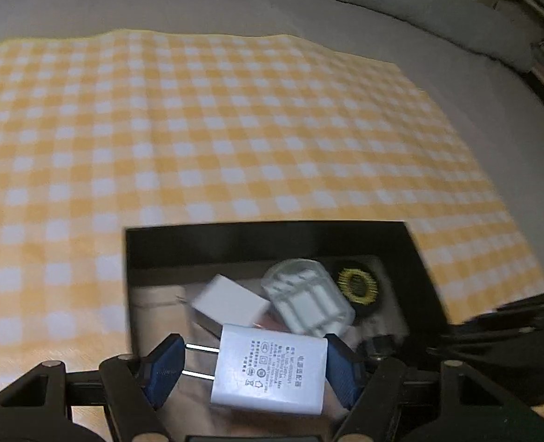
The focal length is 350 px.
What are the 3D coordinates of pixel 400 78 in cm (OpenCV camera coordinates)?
(24.0, -27.1, 58.6)

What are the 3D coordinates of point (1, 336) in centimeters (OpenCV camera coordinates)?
(-17.4, 6.8, 16.5)

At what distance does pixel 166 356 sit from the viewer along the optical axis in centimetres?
11.3

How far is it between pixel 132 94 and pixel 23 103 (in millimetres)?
124

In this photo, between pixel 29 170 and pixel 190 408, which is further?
pixel 29 170

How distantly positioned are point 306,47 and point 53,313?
49.9 cm

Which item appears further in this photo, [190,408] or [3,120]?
[3,120]

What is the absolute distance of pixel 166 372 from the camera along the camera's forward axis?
11.1 cm

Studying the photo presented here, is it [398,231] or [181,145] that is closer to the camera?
[398,231]

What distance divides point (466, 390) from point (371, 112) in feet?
1.414

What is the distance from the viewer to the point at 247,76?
1.374ft

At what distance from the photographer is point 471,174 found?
0.468 meters

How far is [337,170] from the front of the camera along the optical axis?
0.357 meters

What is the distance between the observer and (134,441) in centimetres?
5.5

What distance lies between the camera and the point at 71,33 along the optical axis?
0.394 m

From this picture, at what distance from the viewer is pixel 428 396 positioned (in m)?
0.084

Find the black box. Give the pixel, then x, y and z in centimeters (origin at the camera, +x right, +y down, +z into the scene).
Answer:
(207,242), at (-3.8, 1.3, 20.7)

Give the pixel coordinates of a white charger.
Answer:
[270, 375]

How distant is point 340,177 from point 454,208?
0.165m
